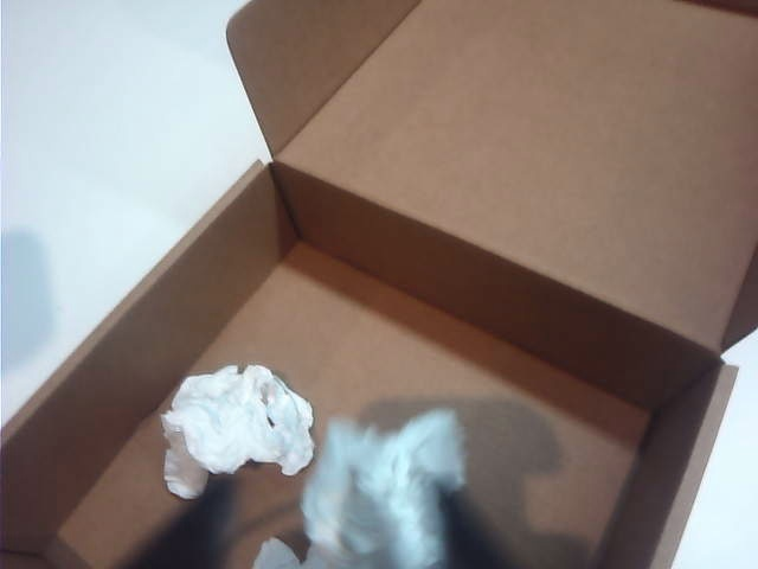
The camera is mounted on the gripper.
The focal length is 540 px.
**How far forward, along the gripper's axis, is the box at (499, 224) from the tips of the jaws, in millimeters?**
The box at (499, 224): 130 millimeters.

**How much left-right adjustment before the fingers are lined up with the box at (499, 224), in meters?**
About 0.051 meters to the right.

